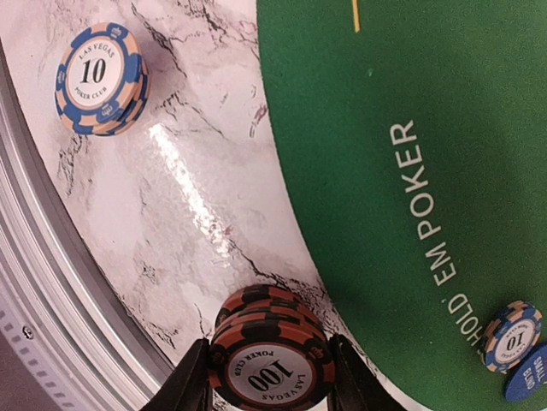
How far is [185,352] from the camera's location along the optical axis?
0.129m

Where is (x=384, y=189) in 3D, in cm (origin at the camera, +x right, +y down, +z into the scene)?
(4.4, -0.5, 10.5)

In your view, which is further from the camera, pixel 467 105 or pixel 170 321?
pixel 170 321

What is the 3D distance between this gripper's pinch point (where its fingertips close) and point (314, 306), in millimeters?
32

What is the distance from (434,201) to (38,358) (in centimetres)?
26.0

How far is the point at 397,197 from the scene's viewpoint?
0.105 metres

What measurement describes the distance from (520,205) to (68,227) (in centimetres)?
21.6

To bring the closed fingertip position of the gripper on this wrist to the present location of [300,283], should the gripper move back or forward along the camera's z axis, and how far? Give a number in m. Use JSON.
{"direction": "forward", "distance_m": 0.023}

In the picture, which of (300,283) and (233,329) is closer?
(233,329)

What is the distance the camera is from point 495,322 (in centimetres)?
10.7

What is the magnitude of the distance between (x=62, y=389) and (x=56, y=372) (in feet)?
0.061

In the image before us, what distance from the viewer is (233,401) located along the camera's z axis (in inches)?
3.29

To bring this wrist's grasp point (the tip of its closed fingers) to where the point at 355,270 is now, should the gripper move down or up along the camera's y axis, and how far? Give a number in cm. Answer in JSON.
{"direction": "up", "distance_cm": 2.5}

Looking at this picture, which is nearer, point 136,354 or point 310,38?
point 310,38

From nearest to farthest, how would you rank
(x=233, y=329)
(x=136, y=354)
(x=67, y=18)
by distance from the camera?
(x=233, y=329), (x=67, y=18), (x=136, y=354)

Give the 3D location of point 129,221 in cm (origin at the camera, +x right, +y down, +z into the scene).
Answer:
(-5.9, 0.8, 11.8)

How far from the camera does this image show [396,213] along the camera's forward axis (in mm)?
106

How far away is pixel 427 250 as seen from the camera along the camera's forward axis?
0.353 ft

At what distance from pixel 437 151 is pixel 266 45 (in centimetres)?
7.6

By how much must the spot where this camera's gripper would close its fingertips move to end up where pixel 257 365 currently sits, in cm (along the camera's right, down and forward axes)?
(-0.4, -0.2, -1.2)

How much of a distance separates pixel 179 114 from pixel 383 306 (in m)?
0.115

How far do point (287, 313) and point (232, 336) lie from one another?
0.020 meters

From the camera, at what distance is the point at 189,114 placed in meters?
0.108

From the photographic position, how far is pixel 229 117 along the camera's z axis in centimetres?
10.7

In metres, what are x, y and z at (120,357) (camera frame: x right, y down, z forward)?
(-0.083, 0.087, 0.137)

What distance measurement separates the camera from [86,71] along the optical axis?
8.7 centimetres

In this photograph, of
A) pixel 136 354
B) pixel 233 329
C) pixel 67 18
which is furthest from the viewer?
pixel 136 354
